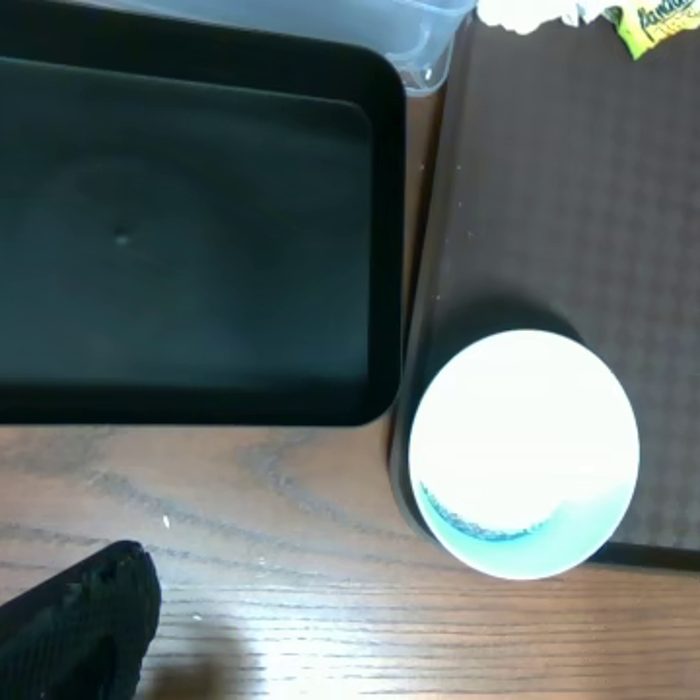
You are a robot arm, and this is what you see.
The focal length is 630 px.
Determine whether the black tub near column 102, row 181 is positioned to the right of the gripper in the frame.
no

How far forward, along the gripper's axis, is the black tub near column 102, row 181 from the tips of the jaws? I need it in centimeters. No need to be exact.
about 24 cm

